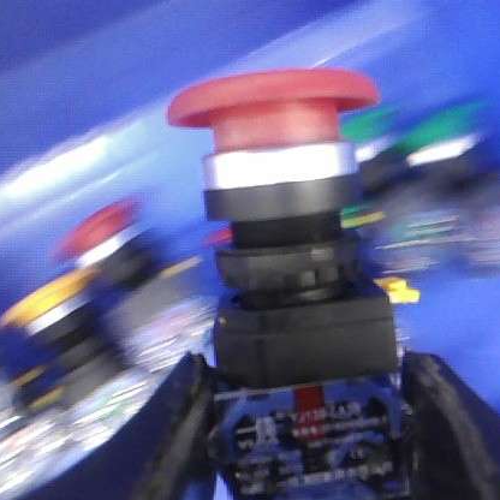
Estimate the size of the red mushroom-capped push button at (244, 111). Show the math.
Actual size ≈ 3.7 cm
Opposite edges: (169, 119), (378, 98)
Apparent size = √((378 − 169)² + (119 − 98)²) = 210 px
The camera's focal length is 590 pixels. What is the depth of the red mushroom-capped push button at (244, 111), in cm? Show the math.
Depth = focal length × actual size ÷ apparent size = 590 × 3.7 ÷ 210 = 10.4 cm
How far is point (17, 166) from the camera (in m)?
0.286
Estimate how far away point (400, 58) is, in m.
0.305
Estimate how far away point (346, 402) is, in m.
0.102
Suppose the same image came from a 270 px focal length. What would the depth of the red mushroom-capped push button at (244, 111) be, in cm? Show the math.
Depth = focal length × actual size ÷ apparent size = 270 × 3.7 ÷ 210 = 4.8 cm
